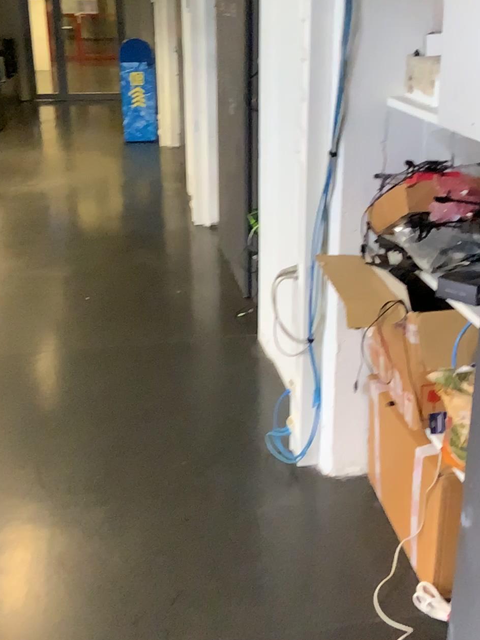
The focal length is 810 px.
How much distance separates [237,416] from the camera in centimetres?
315

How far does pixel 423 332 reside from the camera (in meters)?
2.01

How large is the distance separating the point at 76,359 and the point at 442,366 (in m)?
2.11

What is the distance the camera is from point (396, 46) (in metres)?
2.24

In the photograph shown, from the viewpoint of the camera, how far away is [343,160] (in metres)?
2.39

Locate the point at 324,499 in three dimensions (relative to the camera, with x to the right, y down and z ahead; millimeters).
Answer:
(275, 585, 2652)

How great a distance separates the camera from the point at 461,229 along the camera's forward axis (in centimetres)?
207

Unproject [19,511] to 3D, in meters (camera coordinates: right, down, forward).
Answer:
(-0.70, 0.61, 2.59)

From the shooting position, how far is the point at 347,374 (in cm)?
263

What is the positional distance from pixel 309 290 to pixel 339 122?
537 mm

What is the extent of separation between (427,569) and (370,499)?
20.4 inches

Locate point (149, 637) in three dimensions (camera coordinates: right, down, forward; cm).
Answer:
(-23, 81, 209)

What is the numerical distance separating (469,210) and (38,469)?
1.68 m

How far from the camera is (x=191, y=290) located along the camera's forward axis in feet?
14.8

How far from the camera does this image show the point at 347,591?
2.24 metres

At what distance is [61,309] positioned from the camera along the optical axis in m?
4.23

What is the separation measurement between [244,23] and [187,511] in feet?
7.65
